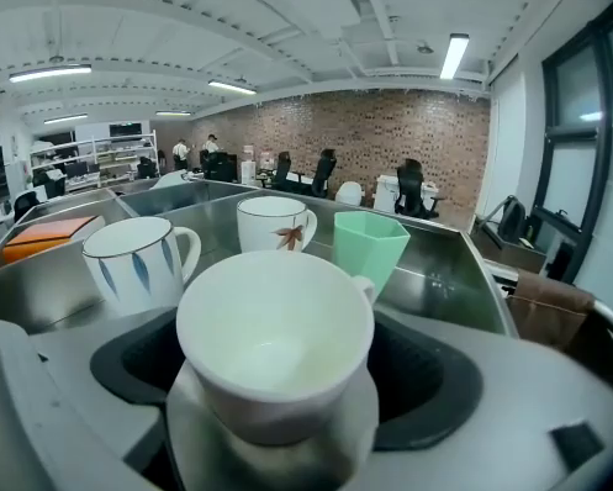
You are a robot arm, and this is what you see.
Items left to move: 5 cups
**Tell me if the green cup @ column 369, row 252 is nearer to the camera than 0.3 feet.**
no

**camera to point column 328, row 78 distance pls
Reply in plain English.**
Its depth is about 10 feet.

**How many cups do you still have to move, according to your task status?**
I still have 5 cups to move.

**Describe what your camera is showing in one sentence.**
A white cup is at the gripper in front of two decorated white mugs, a green angular cup and an orange object on a metal surface, with an office and a brick wall behind.

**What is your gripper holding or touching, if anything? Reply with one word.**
Cup

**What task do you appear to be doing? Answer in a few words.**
Picking up or placing cups

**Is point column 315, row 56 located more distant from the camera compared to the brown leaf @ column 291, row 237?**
yes

